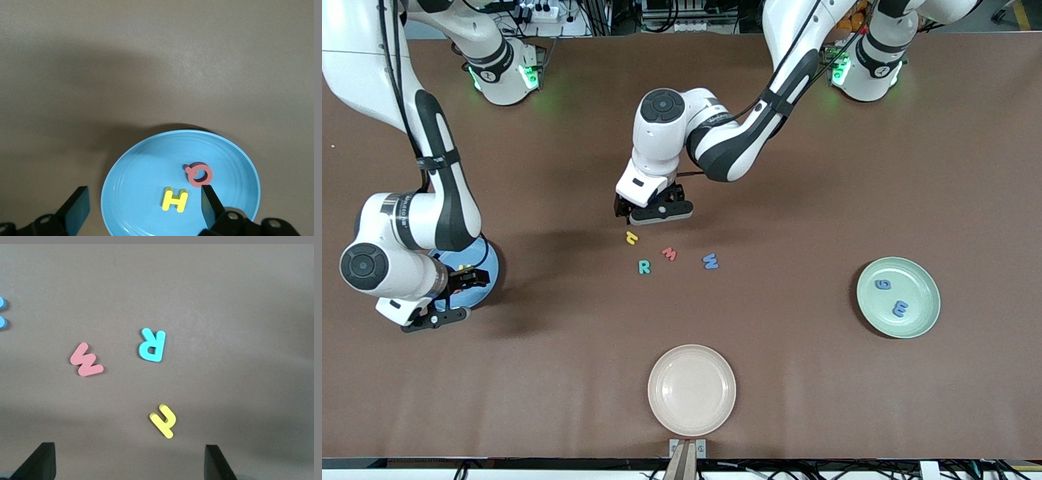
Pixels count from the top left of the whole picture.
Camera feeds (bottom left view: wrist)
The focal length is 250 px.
How far is the yellow hooked lowercase letter at x=167, y=425 from where the fingertips are?
[1] 12.1 centimetres [2] 23.1 centimetres
1
